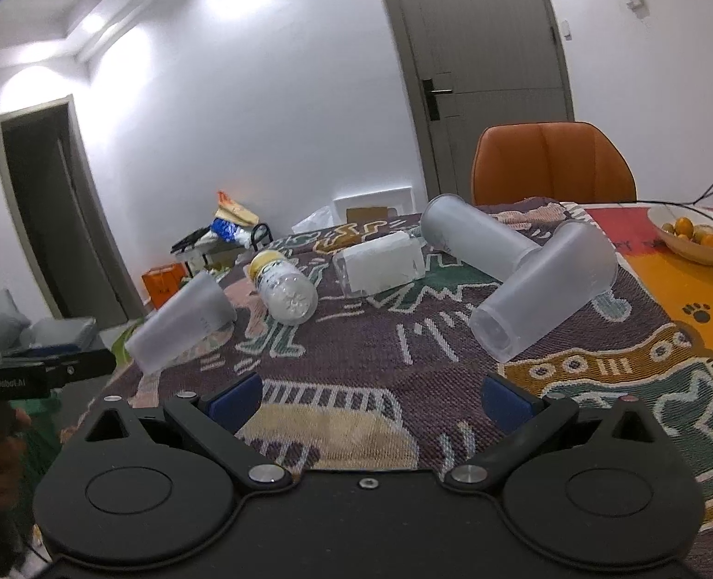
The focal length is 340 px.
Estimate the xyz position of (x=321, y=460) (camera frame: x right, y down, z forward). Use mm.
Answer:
(-27, 126, 231)

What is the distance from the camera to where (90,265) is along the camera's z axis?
2.274m

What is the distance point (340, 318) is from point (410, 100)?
1576 millimetres

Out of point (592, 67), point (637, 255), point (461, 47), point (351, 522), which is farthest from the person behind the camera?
point (461, 47)

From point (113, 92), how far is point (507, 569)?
9.803 feet

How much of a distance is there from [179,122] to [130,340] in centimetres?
208.7

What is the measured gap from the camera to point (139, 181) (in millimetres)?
2127

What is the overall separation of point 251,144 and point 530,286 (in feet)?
6.510

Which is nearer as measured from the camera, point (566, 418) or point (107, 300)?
point (566, 418)

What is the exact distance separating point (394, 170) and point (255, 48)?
1.109m

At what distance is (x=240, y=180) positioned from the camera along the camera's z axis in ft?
6.549

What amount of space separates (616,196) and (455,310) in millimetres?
711

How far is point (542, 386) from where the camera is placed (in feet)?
0.748

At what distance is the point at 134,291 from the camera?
2.439 meters

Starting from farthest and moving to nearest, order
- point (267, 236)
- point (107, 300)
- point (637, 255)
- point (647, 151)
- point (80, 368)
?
point (107, 300) → point (267, 236) → point (647, 151) → point (637, 255) → point (80, 368)

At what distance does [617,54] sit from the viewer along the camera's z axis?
2.478ft

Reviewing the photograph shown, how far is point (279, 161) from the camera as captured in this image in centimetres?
188.9

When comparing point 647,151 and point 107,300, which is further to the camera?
point 107,300

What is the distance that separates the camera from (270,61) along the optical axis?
1594 mm

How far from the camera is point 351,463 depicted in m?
0.222

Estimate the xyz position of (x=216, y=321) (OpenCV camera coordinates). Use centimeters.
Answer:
(-18.1, 4.1, 41.7)

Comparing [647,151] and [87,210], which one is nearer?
[647,151]

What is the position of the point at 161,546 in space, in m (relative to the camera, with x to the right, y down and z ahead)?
(-0.029, 0.037, 0.033)
